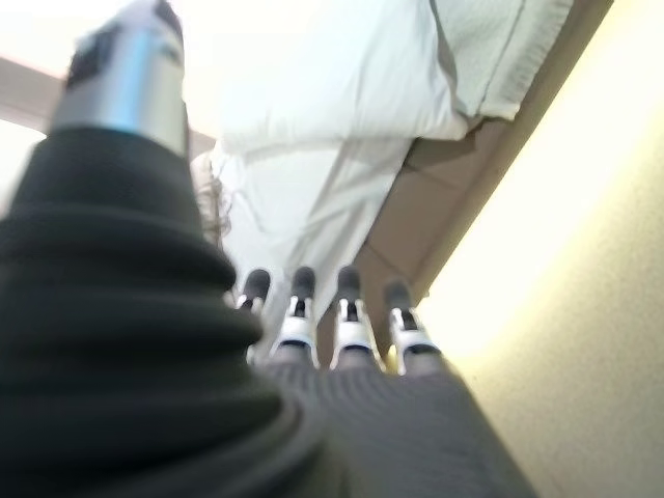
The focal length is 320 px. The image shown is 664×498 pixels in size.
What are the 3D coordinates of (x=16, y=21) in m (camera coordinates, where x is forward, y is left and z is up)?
(2.425, 2.080, 1.475)

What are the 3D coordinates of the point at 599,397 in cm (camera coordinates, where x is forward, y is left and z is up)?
(56.7, -50.0, -29.2)

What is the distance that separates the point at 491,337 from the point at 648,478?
29.4 centimetres

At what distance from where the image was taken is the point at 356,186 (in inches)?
30.23

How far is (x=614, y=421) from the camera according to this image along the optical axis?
0.544 m

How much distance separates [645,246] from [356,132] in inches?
21.21

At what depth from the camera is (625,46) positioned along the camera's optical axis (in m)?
0.625

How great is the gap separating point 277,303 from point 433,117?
1.842 ft

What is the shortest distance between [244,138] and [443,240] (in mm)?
643

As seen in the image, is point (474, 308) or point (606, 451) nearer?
point (606, 451)

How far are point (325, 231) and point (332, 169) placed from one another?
0.497 feet

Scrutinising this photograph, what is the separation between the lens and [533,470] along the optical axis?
61.0cm

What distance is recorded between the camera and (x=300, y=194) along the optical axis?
82.2 cm

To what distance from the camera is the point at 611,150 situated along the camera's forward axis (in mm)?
644

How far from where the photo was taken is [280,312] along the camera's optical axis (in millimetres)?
865

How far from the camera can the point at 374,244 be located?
797 millimetres

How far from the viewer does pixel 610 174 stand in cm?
63.6

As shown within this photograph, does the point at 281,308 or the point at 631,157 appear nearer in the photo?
the point at 631,157

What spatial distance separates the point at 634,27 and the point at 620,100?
0.127 m

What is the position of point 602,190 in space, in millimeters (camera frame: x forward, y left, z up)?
(640, -567, 70)

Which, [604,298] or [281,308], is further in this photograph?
[281,308]
